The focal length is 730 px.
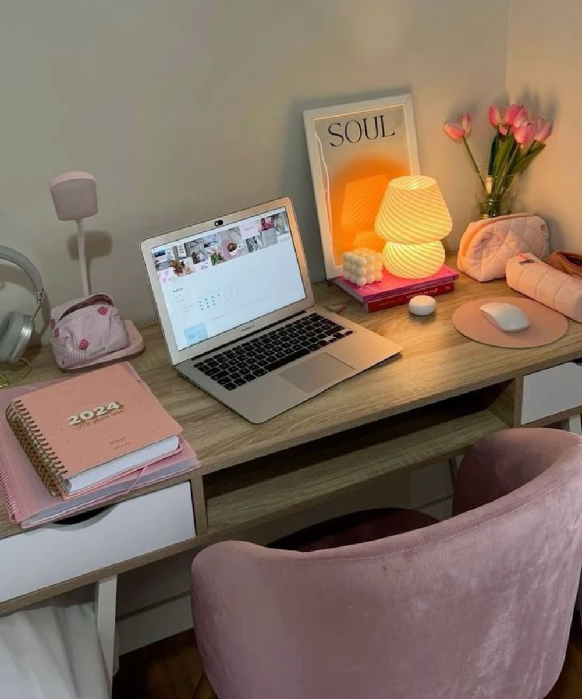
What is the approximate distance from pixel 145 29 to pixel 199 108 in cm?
17

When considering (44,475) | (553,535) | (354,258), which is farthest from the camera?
(354,258)

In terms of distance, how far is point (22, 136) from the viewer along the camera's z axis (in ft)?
4.19

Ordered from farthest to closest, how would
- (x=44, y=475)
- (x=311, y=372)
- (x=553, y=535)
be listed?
(x=311, y=372), (x=44, y=475), (x=553, y=535)

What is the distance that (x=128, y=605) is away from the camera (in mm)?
1696

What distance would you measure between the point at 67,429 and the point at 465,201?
1099 mm

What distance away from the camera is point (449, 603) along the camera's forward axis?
0.79m

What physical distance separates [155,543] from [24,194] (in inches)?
26.4

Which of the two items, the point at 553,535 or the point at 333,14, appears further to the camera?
the point at 333,14

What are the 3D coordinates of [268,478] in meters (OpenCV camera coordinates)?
(-0.04, 0.22, 1.25)

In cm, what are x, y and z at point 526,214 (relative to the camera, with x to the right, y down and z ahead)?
(53, -30, 164)

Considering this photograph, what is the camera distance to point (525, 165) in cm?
166

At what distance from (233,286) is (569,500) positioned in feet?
2.42

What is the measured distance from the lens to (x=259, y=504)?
119cm

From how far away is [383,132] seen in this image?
5.14ft

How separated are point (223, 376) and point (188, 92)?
55 cm

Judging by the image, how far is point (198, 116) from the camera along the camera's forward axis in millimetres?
1400

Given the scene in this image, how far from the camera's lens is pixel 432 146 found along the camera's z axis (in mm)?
1647

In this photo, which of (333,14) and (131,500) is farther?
(333,14)

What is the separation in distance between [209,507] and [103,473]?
233mm

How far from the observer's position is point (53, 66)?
1.26m

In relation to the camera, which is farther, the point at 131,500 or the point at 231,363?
the point at 231,363

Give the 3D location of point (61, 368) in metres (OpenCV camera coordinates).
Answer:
(-0.41, 0.03, 1.32)
